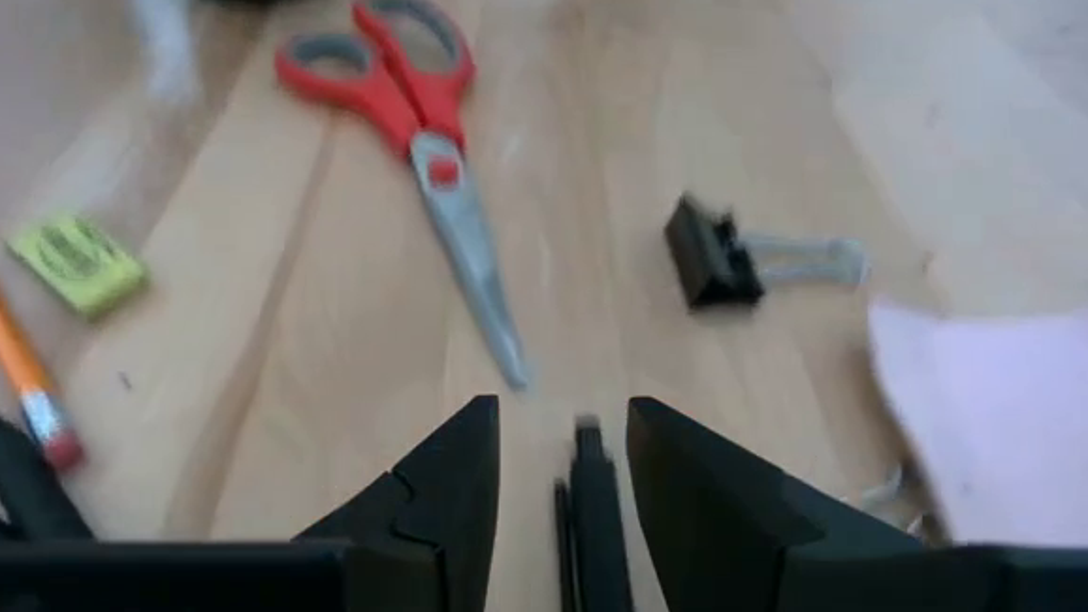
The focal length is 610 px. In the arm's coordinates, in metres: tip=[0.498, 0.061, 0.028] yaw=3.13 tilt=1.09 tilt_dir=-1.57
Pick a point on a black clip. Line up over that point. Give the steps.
Black clip: at (714, 257)
Spot straight below the gripper: (554, 496)
Offset right in the image ≈ 0.046 m
Offset up in the image ≈ 0.064 m
Image right, in the arm's axes = (cos(yaw), sin(yaw)) = (cos(3.13), sin(3.13)) = (-1.000, 0.012)
Image up, in the arm's axes = (-sin(yaw), cos(yaw)) = (-0.012, -1.000)
Move = offset right · image right + offset up · image up = 0.046 · (-1.000, 0.012) + 0.064 · (-0.012, -1.000) = (-0.047, -0.063) m
Target = tip + move = (0.498, 0.061) + (-0.047, -0.063) = (0.451, -0.002) m
Distance to move = √((-0.047)² + (-0.063)²) = 0.079 m
Lined up already (within 0.02 m)? 0.079 ≥ 0.02, so no
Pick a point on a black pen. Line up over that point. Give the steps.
Black pen: at (586, 528)
Spot straight below the gripper: (554, 496)
Offset right in the image ≈ 0.006 m
Offset up in the image ≈ -0.009 m
Image right, in the arm's axes = (cos(yaw), sin(yaw)) = (cos(3.13), sin(3.13)) = (-1.000, 0.012)
Image up, in the arm's axes = (-sin(yaw), cos(yaw)) = (-0.012, -1.000)
Move = offset right · image right + offset up · image up = 0.006 · (-1.000, 0.012) + (-0.009) · (-0.012, -1.000) = (-0.006, 0.009) m
Target = tip + move = (0.498, 0.061) + (-0.006, 0.009) = (0.492, 0.070) m
Distance to move = √((-0.006)² + 0.009²) = 0.011 m
Lined up already (within 0.02 m)? 0.011 < 0.02, so yes
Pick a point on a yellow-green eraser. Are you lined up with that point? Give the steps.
Yellow-green eraser: at (74, 262)
Spot straight below the gripper: (554, 496)
Offset right in the image ≈ -0.132 m
Offset up in the image ≈ 0.063 m
Image right, in the arm's axes = (cos(yaw), sin(yaw)) = (cos(3.13), sin(3.13)) = (-1.000, 0.012)
Image up, in the arm's axes = (-sin(yaw), cos(yaw)) = (-0.012, -1.000)
Move = offset right · image right + offset up · image up = -0.132 · (-1.000, 0.012) + 0.063 · (-0.012, -1.000) = (0.131, -0.065) m
Target = tip + move = (0.498, 0.061) + (0.131, -0.065) = (0.629, -0.004) m
Distance to move = √(0.131² + (-0.065)²) = 0.146 m
Lined up (within 0.02 m)? 0.146 ≥ 0.02, so no
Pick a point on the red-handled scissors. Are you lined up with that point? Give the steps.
Red-handled scissors: at (401, 104)
Spot straight below the gripper: (554, 496)
Offset right in the image ≈ -0.049 m
Offset up in the image ≈ 0.141 m
Image right, in the arm's axes = (cos(yaw), sin(yaw)) = (cos(3.13), sin(3.13)) = (-1.000, 0.012)
Image up, in the arm's axes = (-sin(yaw), cos(yaw)) = (-0.012, -1.000)
Move = offset right · image right + offset up · image up = -0.049 · (-1.000, 0.012) + 0.141 · (-0.012, -1.000) = (0.047, -0.142) m
Target = tip + move = (0.498, 0.061) + (0.047, -0.142) = (0.545, -0.081) m
Distance to move = √(0.047² + (-0.142)²) = 0.150 m
Lined up (within 0.02 m)? 0.150 ≥ 0.02, so no
